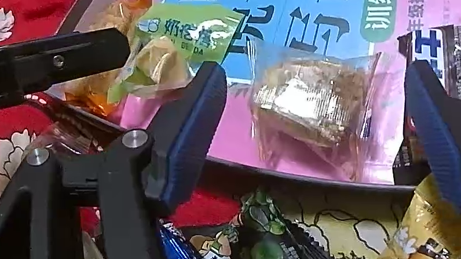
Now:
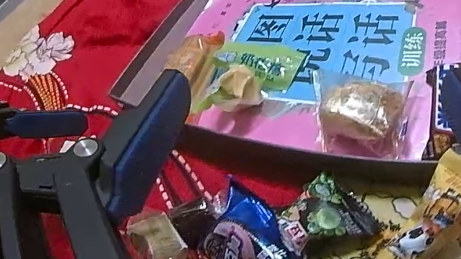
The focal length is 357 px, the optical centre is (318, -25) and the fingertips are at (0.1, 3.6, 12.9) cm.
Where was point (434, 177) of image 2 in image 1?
[408, 215]
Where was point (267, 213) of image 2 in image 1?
[185, 251]
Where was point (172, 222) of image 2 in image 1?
[97, 241]
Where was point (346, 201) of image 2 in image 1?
[291, 230]
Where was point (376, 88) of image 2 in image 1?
[327, 70]
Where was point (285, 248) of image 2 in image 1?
out of view
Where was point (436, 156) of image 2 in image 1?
[413, 171]
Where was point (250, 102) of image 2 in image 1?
[173, 86]
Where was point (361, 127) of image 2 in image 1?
[306, 129]
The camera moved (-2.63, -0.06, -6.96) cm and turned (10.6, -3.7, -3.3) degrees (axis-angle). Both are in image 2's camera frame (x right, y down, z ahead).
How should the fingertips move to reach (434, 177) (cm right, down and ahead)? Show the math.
Match in image 1: (408, 215)
Lens distortion: significant, but it mostly cancels in the depth
Without the rotation = (408, 215) rotated by (-10.6, 3.7, 3.3) degrees = (432, 339)
Parallax in y = 339 - 177 = 162 px
Pixels from centre = 339 - (-25) = 364 px
Depth = (focal length × move down - pixels from centre × move ahead) / parallax = (357 × (-0.06) - 364 × (-6.96)) / 162 = (-21.42 - (-2533.44)) / 162 = 2512.02 / 162 = 15.5 cm
Right of the camera ≈ 6.0 cm
Down from the camera ≈ 10.4 cm
From the fingertips = (right, down, depth) - fingertips = (6.0, 10.4, 15.5) - (0.1, 3.6, 12.9) = (5.9, 6.8, 2.6) cm
Between the fingers? no
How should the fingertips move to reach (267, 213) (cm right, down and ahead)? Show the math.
Match in image 1: (185, 251)
Lens distortion: too large to triangulate
Estimated depth ≈ 14.8 cm
Right of the camera ≈ -2.5 cm
Down from the camera ≈ 11.9 cm
From the fingertips = (right, down, depth) - fingertips = (-2.5, 11.9, 14.8) - (0.1, 3.6, 12.9) = (-2.6, 8.3, 1.9) cm
Between the fingers? no
